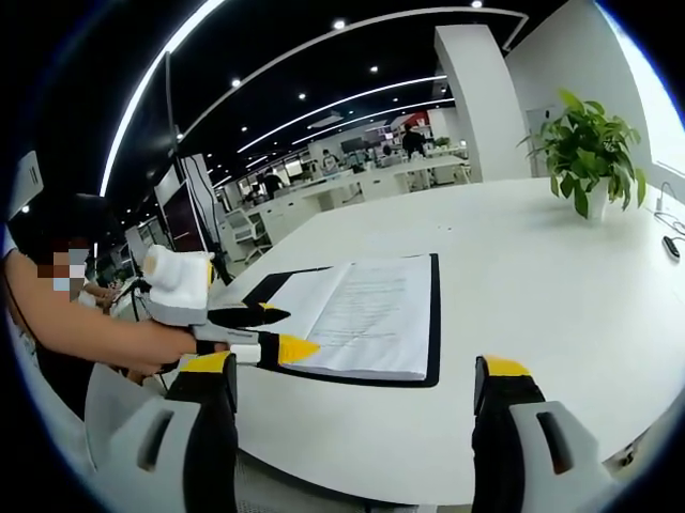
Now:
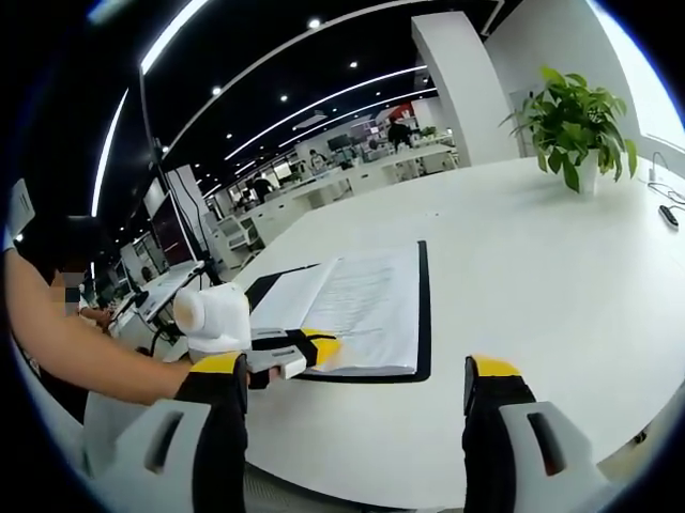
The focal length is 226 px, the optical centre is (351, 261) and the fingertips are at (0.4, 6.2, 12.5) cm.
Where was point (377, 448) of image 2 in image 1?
[386, 448]
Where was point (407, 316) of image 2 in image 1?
[418, 324]
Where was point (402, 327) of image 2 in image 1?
[413, 334]
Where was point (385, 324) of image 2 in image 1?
[398, 330]
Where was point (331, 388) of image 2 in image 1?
[343, 389]
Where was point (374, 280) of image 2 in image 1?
[387, 288]
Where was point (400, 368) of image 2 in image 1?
[411, 373]
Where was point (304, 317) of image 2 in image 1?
[317, 318]
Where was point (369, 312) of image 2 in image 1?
[382, 318]
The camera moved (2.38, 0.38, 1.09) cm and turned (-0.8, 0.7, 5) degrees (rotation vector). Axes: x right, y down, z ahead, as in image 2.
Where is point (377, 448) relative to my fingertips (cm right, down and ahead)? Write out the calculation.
Match in image 1: (386, 448)
Lens distortion: too large to triangulate
Estimated depth: about 15.5 cm
Right of the camera: about 2.4 cm
Down from the camera: about 17.4 cm
From the fingertips = (right, down, depth) - fingertips = (2.4, 17.4, 15.5) - (0.4, 6.2, 12.5) = (2.0, 11.2, 3.0) cm
Between the fingers? no
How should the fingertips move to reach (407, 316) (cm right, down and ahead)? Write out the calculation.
Match in image 1: (418, 324)
Lens distortion: too large to triangulate
Estimated depth: about 28.0 cm
Right of the camera: about 7.2 cm
Down from the camera: about 7.2 cm
From the fingertips = (right, down, depth) - fingertips = (7.2, 7.2, 28.0) - (0.4, 6.2, 12.5) = (6.8, 1.0, 15.5) cm
Between the fingers? no
